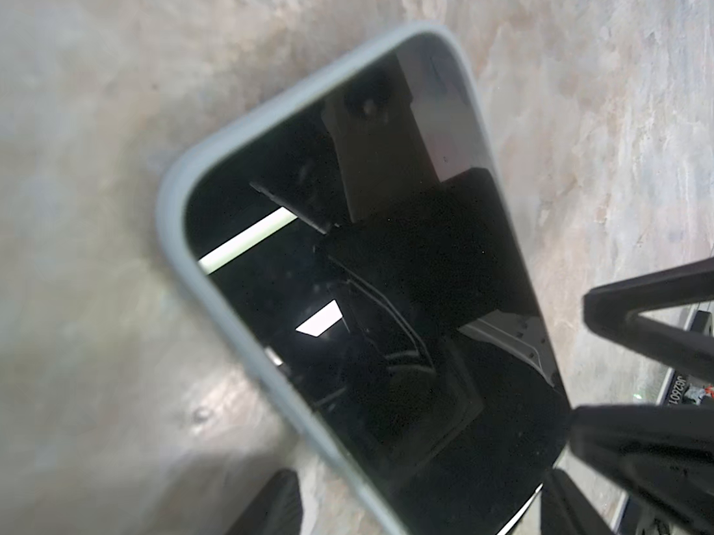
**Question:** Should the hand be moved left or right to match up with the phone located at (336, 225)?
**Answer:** left

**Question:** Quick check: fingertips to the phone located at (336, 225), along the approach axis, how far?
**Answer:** 1.9 cm

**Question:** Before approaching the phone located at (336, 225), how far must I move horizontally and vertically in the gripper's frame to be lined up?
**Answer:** 1.5 cm to the left; 5.1 cm up

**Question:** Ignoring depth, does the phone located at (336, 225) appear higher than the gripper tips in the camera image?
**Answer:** yes

